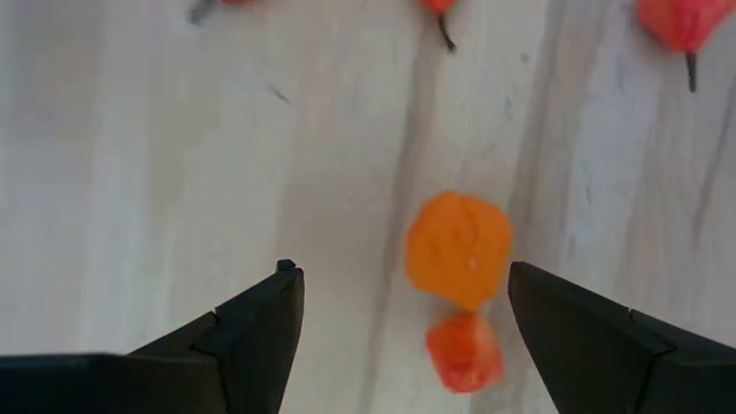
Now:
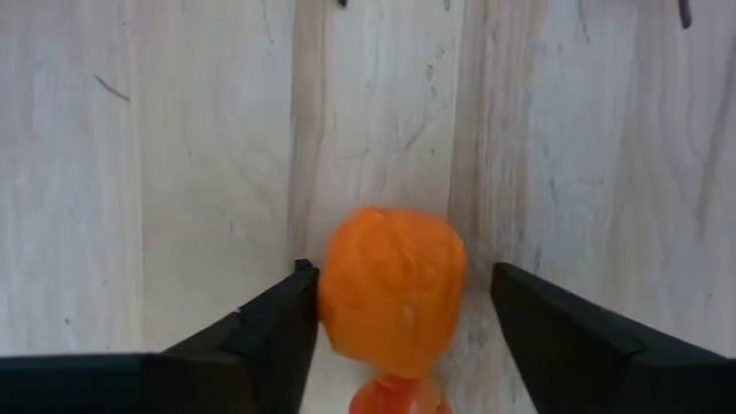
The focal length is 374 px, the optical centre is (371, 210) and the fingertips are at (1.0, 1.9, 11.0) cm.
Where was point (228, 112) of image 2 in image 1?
[359, 117]
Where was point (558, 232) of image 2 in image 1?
[589, 225]
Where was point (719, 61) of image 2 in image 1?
[716, 117]
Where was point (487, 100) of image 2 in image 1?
[546, 127]
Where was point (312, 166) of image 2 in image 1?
[415, 163]
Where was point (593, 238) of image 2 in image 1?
[615, 233]
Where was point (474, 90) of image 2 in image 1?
[538, 119]
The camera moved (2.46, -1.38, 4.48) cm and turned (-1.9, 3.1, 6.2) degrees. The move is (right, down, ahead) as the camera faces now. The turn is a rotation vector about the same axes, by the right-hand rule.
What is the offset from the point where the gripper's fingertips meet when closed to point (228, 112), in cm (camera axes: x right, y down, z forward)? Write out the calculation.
Same point in image 1: (359, 117)
Lens distortion: small
Corrected for the turn = (359, 117) rotated by (1.9, -3.1, -6.2) degrees = (328, 106)
Disparity in x = 328 - 228 = 100 px
Pixels from centre = 328 - 371 = -43 px
Depth = (focal length * move right - pixels from centre * move ahead) / disparity = (374 * 2.46 - (-43) * 4.48) / 100 = (920.04 - (-192.64)) / 100 = 1112.68 / 100 = 11.1 cm
Right of the camera = (x - centre x) * depth / focal length = (228 - 371) * 11.1 / 374 = -4.2 cm
Down from the camera = (y - centre y) * depth / focal length = (112 - 210) * 11.1 / 374 = -2.9 cm
From the fingertips = (right, down, depth) - fingertips = (-4.2, -2.9, 11.1) - (1.0, 1.9, 11.0) = (-5.2, -4.8, 0.1) cm
Would the fingertips close on that exact spot? no
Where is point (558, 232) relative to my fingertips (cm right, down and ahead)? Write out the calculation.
Same point in image 1: (589, 225)
Lens distortion: small
Corrected for the turn = (589, 225) rotated by (1.9, -3.1, -6.2) degrees = (562, 190)
Disparity in y = 190 - 232 = -42 px
Pixels from centre = 190 - 210 = -20 px
Depth = (focal length * move down - pixels from centre * move ahead) / disparity = (374 * (-1.38) - (-20) * 4.48) / (-42) = (-516.12 - (-89.6)) / (-42) = -426.52 / (-42) = 10.2 cm
Right of the camera = (x - centre x) * depth / focal length = (558 - 371) * 10.2 / 374 = 5.1 cm
Down from the camera = (y - centre y) * depth / focal length = (232 - 210) * 10.2 / 374 = 0.6 cm
From the fingertips = (right, down, depth) - fingertips = (5.1, 0.6, 10.2) - (1.0, 1.9, 11.0) = (4.1, -1.3, -0.8) cm
Would the fingertips close on that exact spot? maybe
